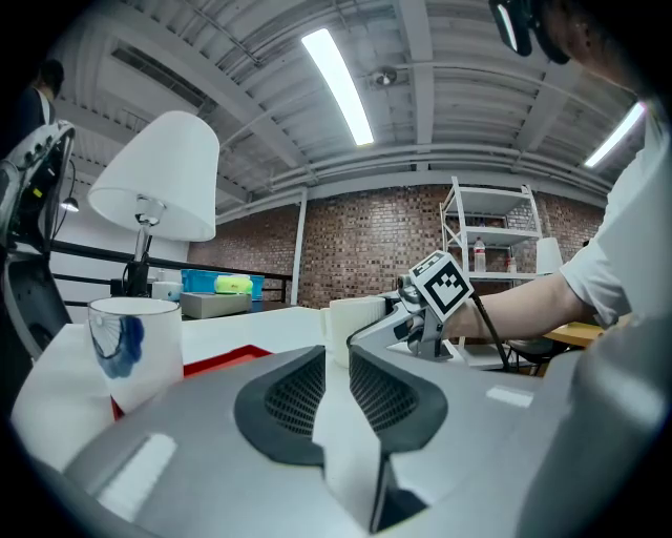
Query: Of the two, pixel (290,141) and pixel (275,230), which is closest to the camera?
Result: Of pixel (290,141) and pixel (275,230), nearest the camera position is pixel (290,141).
Query: what is distance of pixel (423,158) to the camera
No need to be exact.
Result: The picture puts pixel (423,158) at a depth of 1.7 m.
Query: Camera distance of pixel (288,267)? No need to be exact.
Result: Seen from the camera, pixel (288,267) lies at a depth of 2.7 m.
Query: Is it the case that pixel (341,295) lies farther from the camera than pixel (202,259)? Reply YES or NO.
Result: NO
Query: What's the as-the-crow-flies distance from pixel (237,153) to pixel (341,295)? No need to be exact.
Result: Straight-line distance, pixel (237,153) to pixel (341,295): 2.9 m.
Query: How far into the scene is pixel (237,153), counting from the camera? No need to be exact.
Result: In camera coordinates, pixel (237,153) has a depth of 2.0 m.
